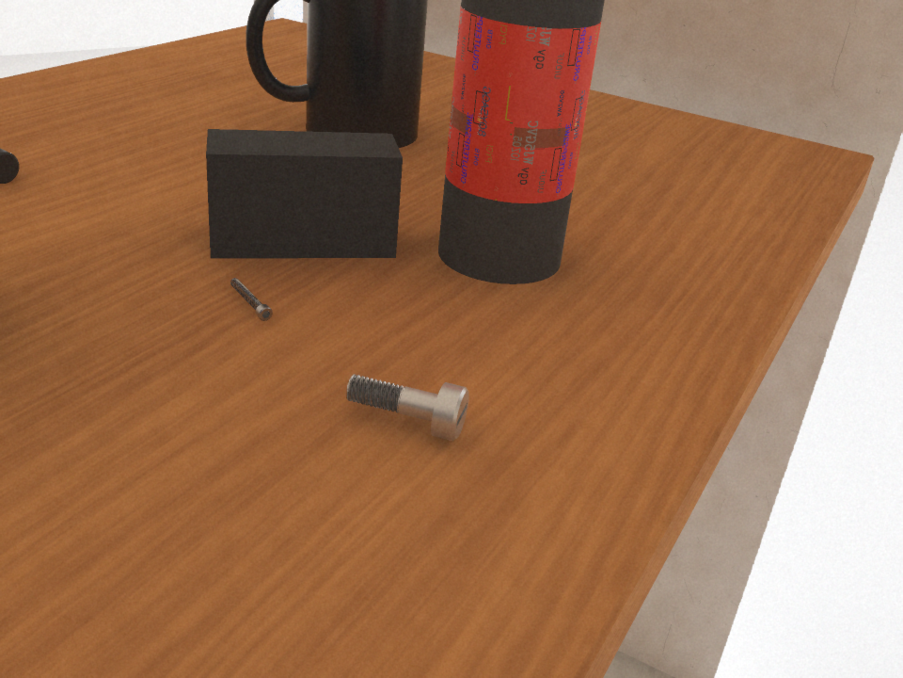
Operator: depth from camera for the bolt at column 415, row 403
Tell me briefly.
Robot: It's roughly 31.9 cm from the lens.
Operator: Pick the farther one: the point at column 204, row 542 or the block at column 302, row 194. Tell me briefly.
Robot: I think the block at column 302, row 194.
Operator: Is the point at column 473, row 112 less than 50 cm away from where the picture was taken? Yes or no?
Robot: yes
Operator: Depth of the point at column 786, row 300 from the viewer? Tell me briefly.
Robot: It's 44.3 cm away.
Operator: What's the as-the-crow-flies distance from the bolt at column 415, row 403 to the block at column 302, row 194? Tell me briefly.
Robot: roughly 14.2 cm
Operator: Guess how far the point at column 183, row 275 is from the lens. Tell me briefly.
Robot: I'd say 40.9 cm.
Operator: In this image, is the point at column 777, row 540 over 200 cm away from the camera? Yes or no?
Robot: no
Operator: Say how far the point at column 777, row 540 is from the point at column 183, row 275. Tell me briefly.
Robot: roughly 101.2 cm
